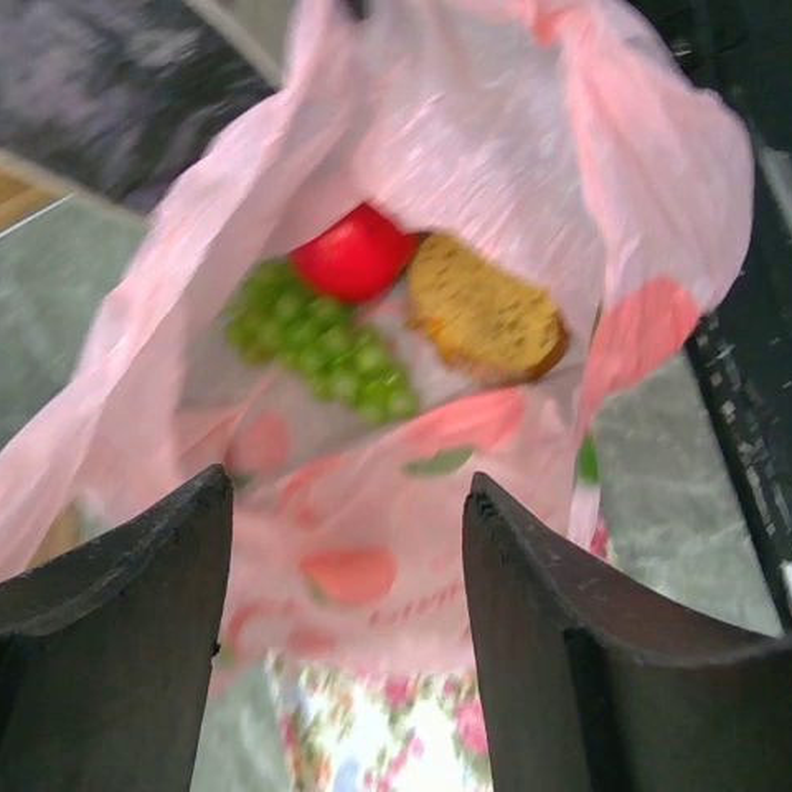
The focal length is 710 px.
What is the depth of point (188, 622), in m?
0.11
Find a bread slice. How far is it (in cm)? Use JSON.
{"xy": [489, 320], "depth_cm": 41.0}
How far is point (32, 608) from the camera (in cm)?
7.6
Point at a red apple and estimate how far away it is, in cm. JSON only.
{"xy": [352, 263], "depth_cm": 42.4}
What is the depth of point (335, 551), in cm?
43.7
